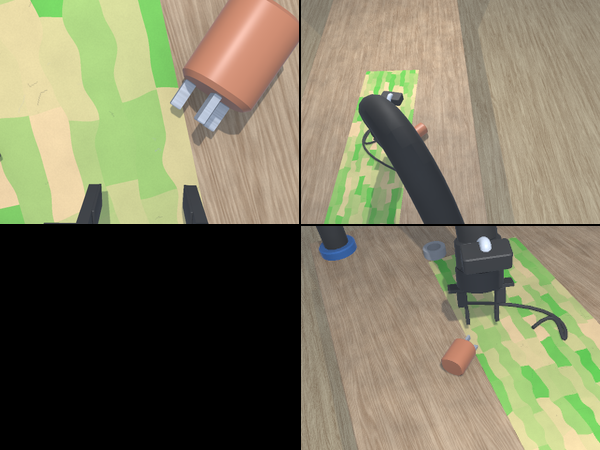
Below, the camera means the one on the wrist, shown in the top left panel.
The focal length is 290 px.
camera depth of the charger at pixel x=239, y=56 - 13.1 cm
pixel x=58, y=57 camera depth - 16.3 cm
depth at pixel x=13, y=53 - 16.2 cm
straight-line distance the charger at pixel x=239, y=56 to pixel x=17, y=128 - 12.5 cm
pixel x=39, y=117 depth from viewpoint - 16.6 cm
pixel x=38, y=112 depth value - 16.6 cm
